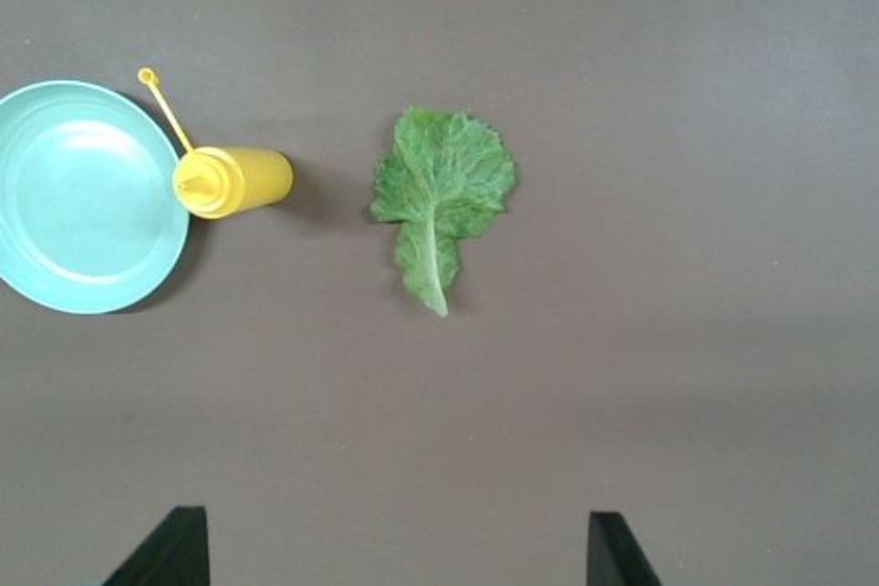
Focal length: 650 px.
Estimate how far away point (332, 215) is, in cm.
57.4
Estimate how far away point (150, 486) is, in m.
0.627
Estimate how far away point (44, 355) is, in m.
0.605
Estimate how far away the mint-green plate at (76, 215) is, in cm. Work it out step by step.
Real size ≈ 20.0 cm
Edge pixels: (51, 80), (93, 313)
Size in the image = sqrt((93 - 51)^2 + (313 - 80)^2) = 237 px
Depth = focal length * real size / size in the image = 650 * 20.0 / 237 = 54.9 cm
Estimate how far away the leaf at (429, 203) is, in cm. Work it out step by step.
Real size ≈ 14.0 cm
Edge pixels: (396, 263), (476, 119)
Size in the image = sqrt((476 - 396)^2 + (263 - 119)^2) = 165 px
Depth = focal length * real size / size in the image = 650 * 14.0 / 165 = 55.2 cm
